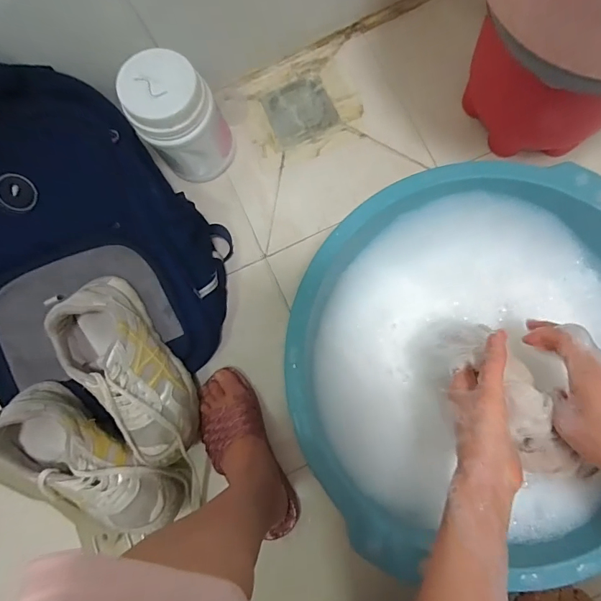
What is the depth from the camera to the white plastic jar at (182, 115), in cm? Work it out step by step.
Opposite edges: (135, 54), (217, 177)
True span across the line of sight ≈ 20.8 cm
Apparent span = √((217 - 135)² + (177 - 54)²) = 148 px
Focal length ≈ 400 px
Distance from the camera = focal length · true span / apparent span = 400 · 20.8 / 148 = 56.2 cm
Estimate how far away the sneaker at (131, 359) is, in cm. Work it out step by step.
Opposite edges: (74, 292), (183, 456)
True span across the line of sight ≈ 25.1 cm
Apparent span = √((183 - 74)² + (456 - 292)²) = 197 px
Distance from the camera = focal length · true span / apparent span = 400 · 25.1 / 197 = 51.0 cm
